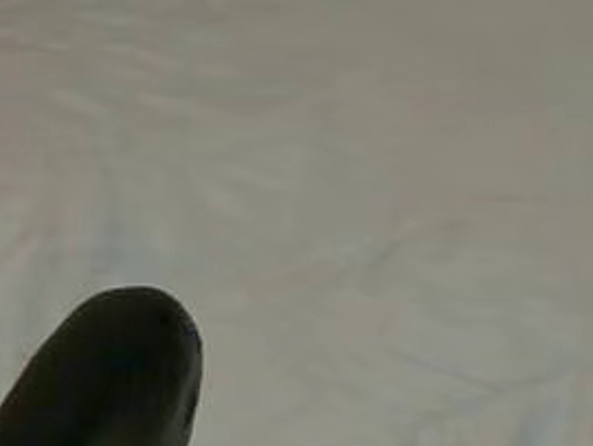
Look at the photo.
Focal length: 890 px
Input: please estimate depth for the spot at (x=545, y=266)
Output: 34.9 cm
Input: please estimate depth for the spot at (x=567, y=238)
Output: 36.3 cm
Input: please estimate depth for the spot at (x=58, y=409)
Output: 7.7 cm
Input: please estimate depth for the spot at (x=104, y=273)
Output: 39.6 cm
Input: please estimate depth for the spot at (x=435, y=117)
Output: 48.4 cm
Input: please estimate depth for the spot at (x=315, y=216)
Output: 41.3 cm
Input: quick q: the spot at (x=306, y=321) under 20 cm from the cam?
Output: No
Input: Work out how far the spot at (x=545, y=266) is from the spot at (x=58, y=409).
Output: 29.7 cm
